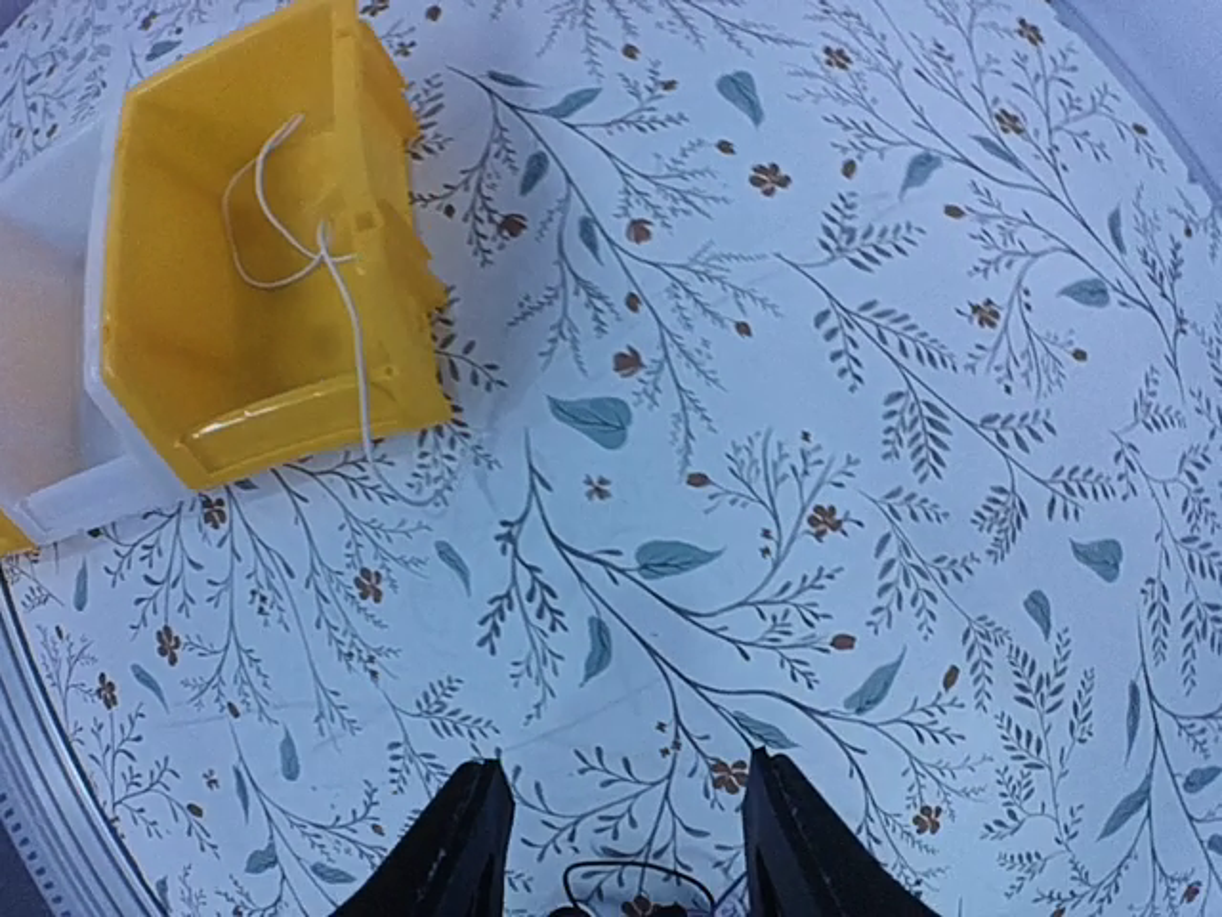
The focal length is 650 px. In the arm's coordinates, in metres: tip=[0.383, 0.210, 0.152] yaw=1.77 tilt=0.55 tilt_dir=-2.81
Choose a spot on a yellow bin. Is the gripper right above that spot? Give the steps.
Yellow bin: pixel (231, 373)
Going straight down, the gripper lands at: (652, 632)
Gap right in the picture ≈ -0.182 m
Gap up in the picture ≈ 0.108 m
Picture right, in the arm's axes = (cos(yaw), sin(yaw)) = (cos(1.77), sin(1.77)) = (-0.198, 0.980)
Picture up, in the arm's axes = (-sin(yaw), cos(yaw)) = (-0.980, -0.198)
Move = gap right · picture right + gap up · picture up = -0.182 · (-0.198, 0.980) + 0.108 · (-0.980, -0.198) = (-0.070, -0.200) m
New position = tip + move = (0.383, 0.210) + (-0.070, -0.200) = (0.313, 0.010) m
Length of the move = √((-0.070)² + (-0.200)²) = 0.212 m
Lined up (within 0.02 m)? 0.212 ≥ 0.02, so no
